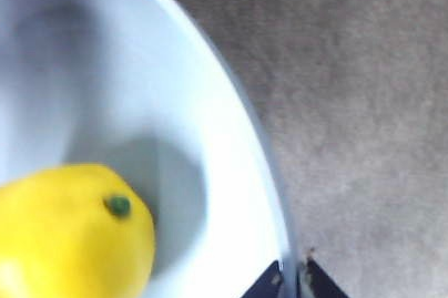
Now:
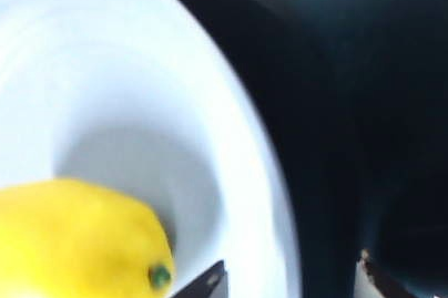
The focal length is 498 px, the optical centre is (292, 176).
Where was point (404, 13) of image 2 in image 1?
out of view
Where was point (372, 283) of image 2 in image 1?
on the gripper
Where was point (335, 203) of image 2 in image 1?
out of view
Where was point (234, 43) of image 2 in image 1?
out of view
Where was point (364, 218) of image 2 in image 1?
out of view
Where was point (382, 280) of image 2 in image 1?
on the gripper
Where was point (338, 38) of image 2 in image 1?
out of view
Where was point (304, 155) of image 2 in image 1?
out of view
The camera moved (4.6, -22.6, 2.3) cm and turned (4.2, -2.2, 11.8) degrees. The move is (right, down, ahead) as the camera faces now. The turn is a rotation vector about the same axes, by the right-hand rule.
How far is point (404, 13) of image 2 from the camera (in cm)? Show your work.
In image 1: out of view, so can't triangulate
Depth by eye ≈ 12.4 cm
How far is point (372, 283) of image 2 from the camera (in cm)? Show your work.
In image 1: it moves with the camera, so can't triangulate
Depth by eye ≈ 11.5 cm
